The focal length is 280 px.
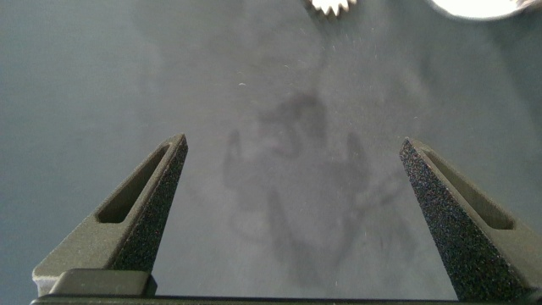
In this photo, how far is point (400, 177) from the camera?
0.26 m

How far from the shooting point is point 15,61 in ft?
0.85

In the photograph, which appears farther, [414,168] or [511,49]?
[511,49]

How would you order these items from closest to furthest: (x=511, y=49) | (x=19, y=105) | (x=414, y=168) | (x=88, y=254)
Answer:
(x=88, y=254)
(x=414, y=168)
(x=511, y=49)
(x=19, y=105)

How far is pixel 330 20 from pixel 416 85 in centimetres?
9.8

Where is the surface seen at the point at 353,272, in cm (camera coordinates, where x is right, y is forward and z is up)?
(8.4, 27.7, -12.2)

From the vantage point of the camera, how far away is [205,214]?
27.4 centimetres

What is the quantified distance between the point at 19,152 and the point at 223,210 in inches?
8.34

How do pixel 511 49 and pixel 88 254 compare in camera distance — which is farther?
pixel 511 49

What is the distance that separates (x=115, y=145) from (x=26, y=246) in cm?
15.0

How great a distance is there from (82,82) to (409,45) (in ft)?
1.00

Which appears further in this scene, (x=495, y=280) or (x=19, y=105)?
(x=19, y=105)

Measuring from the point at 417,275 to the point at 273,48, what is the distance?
26.4 cm

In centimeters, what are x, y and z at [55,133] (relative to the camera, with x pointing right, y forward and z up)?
(-21.1, 26.7, 1.8)

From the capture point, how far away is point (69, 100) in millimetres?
262

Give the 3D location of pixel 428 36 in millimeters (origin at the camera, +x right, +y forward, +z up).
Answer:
(140, 243, 103)

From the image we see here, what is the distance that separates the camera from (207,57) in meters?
0.25

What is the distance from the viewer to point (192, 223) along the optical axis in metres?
0.28

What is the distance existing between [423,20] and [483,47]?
59 mm

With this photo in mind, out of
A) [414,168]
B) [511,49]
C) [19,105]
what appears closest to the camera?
[414,168]

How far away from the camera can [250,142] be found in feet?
0.86

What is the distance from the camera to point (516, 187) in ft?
0.85

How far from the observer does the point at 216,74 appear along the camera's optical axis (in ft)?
0.83
